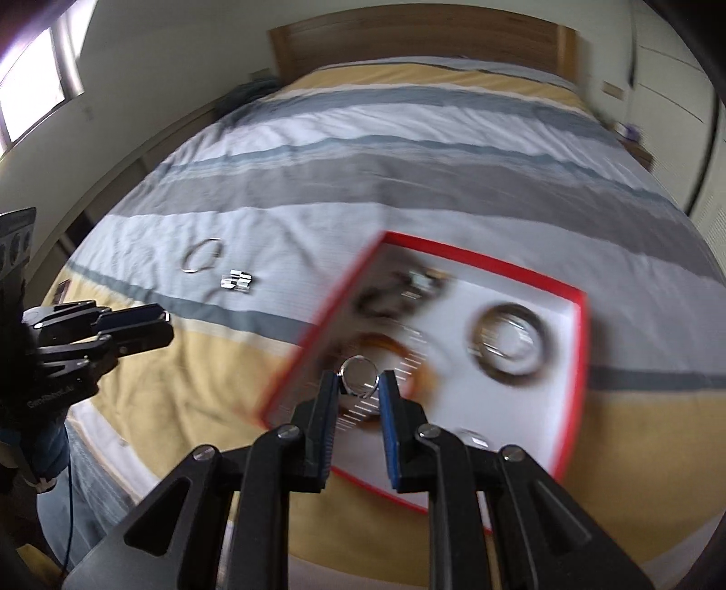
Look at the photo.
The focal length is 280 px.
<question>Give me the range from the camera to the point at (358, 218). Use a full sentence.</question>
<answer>The distance from the camera to the point at (358, 218) is 32.8 cm.</answer>
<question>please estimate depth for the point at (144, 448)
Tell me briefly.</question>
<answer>The depth of the point at (144, 448) is 18.7 cm.</answer>
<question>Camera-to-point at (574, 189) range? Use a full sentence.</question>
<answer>The distance between the lens and the point at (574, 189) is 32.3 cm.</answer>
